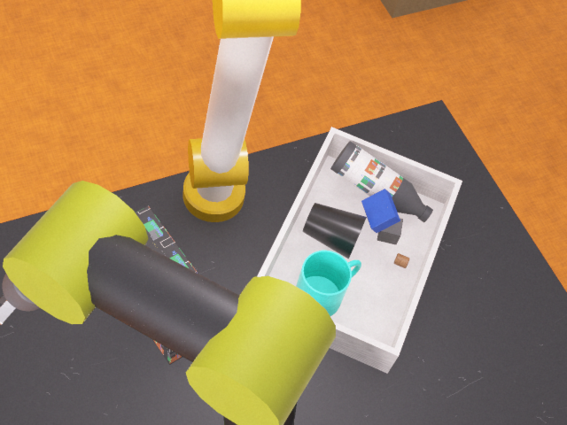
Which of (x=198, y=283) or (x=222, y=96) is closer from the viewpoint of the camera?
(x=198, y=283)

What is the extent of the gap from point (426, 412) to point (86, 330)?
572 millimetres

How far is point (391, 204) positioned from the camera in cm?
149.6

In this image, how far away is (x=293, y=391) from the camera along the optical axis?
2.691ft

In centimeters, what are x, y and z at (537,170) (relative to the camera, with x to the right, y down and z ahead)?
(77.0, -12.8, 259.7)

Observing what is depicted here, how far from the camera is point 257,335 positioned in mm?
816

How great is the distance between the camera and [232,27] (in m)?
1.000

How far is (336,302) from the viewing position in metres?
1.420

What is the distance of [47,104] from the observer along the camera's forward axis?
2482mm

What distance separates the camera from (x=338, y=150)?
1.623m

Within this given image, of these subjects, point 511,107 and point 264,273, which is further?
point 511,107

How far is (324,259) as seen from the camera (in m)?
1.451

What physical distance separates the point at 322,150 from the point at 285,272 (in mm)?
236

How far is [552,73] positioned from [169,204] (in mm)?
1736

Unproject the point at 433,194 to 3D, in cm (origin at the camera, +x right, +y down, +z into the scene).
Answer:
(28.3, -3.4, 161.5)

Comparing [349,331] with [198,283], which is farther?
[349,331]

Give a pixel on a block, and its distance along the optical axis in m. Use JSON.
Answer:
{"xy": [391, 234], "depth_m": 1.533}

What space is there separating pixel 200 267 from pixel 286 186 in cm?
23.8

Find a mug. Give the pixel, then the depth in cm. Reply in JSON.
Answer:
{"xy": [327, 278], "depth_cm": 150.0}
